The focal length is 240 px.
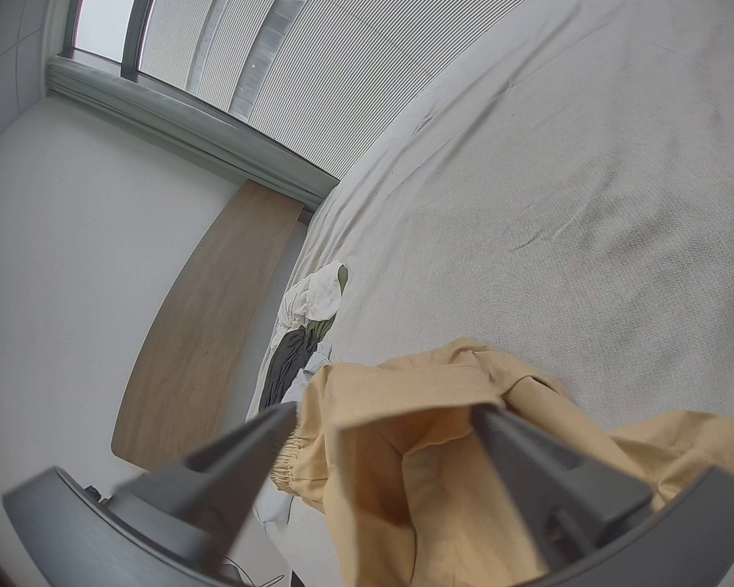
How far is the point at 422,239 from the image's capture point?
33.5 cm

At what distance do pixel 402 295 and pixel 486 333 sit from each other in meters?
0.147

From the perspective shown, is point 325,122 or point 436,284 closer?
point 436,284

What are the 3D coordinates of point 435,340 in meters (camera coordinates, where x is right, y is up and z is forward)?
(0.072, -0.050, 0.244)

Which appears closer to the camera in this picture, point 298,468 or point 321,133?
point 298,468

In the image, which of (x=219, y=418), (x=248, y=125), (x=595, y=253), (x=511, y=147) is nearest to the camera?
(x=595, y=253)

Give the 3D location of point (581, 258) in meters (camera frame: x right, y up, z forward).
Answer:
(0.161, 0.025, 0.138)

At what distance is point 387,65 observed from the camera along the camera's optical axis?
2.596ft

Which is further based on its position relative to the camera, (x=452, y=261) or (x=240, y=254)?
(x=240, y=254)

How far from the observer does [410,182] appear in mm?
444

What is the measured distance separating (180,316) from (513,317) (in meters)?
1.115

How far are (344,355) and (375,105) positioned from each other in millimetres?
1154

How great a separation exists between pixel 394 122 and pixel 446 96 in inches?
16.47

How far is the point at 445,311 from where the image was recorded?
246 mm

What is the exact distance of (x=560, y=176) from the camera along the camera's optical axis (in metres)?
0.169

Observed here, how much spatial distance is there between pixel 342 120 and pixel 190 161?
966 millimetres

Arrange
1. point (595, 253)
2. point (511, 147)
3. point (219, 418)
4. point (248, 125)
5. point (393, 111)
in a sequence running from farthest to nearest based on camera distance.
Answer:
point (248, 125), point (393, 111), point (219, 418), point (511, 147), point (595, 253)

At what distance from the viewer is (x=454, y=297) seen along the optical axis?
0.242m

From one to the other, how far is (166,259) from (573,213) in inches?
53.46

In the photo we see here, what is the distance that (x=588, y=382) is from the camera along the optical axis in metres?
0.109

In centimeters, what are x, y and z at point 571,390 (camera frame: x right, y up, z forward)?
(13.1, -6.5, 11.7)

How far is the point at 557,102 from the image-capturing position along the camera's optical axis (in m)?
0.186

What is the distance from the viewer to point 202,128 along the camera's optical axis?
0.947 m
